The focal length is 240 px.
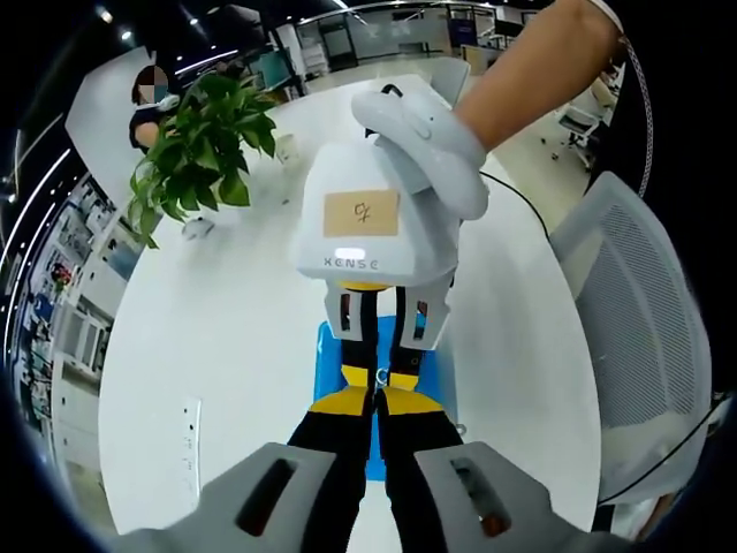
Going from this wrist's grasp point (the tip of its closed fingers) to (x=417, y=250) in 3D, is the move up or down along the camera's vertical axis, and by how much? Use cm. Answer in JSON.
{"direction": "up", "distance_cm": 6.7}

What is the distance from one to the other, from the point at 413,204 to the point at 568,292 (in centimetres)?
32.9

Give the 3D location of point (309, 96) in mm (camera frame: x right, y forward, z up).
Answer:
(-395, 1153, 1111)

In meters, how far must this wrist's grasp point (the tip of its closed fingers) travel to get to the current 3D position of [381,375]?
0.160

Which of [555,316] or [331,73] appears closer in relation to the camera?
[555,316]

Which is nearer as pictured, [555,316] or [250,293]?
[555,316]

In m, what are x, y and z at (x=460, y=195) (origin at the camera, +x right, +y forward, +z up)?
(0.026, 0.068, 0.025)

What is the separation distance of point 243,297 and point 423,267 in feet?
1.245

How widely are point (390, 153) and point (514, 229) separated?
347mm

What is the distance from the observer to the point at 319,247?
81mm

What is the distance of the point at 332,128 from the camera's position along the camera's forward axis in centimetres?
69.5

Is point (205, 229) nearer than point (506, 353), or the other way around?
point (506, 353)

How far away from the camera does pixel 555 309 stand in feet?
0.849

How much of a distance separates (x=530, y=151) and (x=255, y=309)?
7.664 feet

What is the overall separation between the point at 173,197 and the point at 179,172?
5.1 centimetres

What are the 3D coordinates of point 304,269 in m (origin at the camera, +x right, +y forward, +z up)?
(-0.025, 0.085, 0.003)

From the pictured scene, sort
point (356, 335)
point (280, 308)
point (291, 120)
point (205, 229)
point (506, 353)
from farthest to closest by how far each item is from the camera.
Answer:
point (291, 120) > point (205, 229) > point (280, 308) > point (506, 353) > point (356, 335)

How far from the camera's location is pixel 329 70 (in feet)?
14.286

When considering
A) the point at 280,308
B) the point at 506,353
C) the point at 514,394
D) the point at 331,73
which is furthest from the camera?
the point at 331,73

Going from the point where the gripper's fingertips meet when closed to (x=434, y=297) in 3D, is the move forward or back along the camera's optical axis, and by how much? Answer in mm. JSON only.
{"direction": "forward", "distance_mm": 31}

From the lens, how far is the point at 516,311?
10.75 inches

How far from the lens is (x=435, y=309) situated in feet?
0.488

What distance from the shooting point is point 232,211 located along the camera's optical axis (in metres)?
0.537

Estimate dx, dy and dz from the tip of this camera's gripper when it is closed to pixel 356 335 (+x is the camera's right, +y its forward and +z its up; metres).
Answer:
(-0.016, 0.052, 0.017)

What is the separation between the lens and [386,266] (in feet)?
0.255

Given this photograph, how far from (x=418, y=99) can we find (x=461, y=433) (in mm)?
283

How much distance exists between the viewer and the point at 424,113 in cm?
5.8
